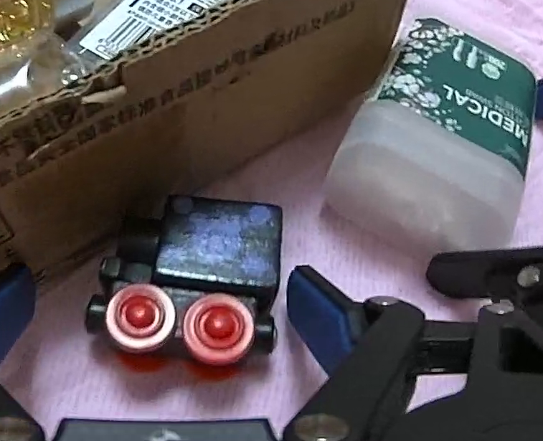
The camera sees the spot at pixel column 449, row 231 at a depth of 0.160 m.
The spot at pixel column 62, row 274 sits 0.164 m from the camera.
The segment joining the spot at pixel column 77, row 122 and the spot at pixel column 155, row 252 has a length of 0.047 m.
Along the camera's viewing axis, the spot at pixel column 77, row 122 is 0.114 m out.
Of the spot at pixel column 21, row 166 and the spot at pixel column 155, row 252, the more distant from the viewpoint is the spot at pixel column 155, row 252.
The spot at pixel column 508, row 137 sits 0.168 m from the camera.
